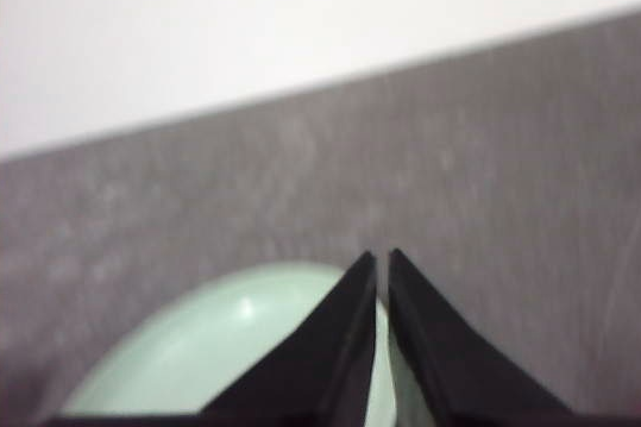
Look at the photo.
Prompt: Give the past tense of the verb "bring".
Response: The past tense of "bring" is "brought".

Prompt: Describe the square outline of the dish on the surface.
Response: The dish isn't square; its visible edge is curved.

Prompt: Identify whether the end effector should move up or down in the wrist image to point at the green plate at pixel (214,350). Answer in a sentence.
Response: In the wrist camera frame, the gripper points at the green plate at pixel (214,350) by going down.

Prompt: How far to the side of the end effector does the green plate at pixel (214,350) lie? (in m) Answer in a sentence.
Response: I need to move sideways to line up with the green plate at pixel (214,350), and the move is 0.106 meters to the left.

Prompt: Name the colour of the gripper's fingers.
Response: Black

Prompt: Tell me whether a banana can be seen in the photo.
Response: No, there is no banana in view.

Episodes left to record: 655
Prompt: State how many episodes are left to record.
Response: There are 655 episodes left to record.

